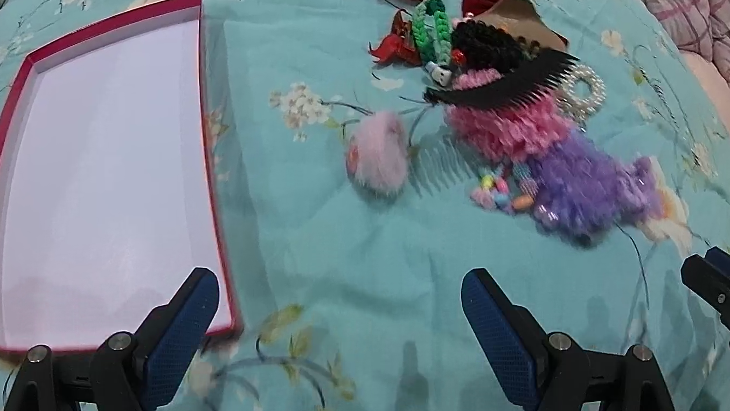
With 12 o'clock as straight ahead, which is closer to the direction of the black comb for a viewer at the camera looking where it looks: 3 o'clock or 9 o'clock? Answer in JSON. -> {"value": "3 o'clock"}
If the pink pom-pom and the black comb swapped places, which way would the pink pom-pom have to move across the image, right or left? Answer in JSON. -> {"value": "right"}
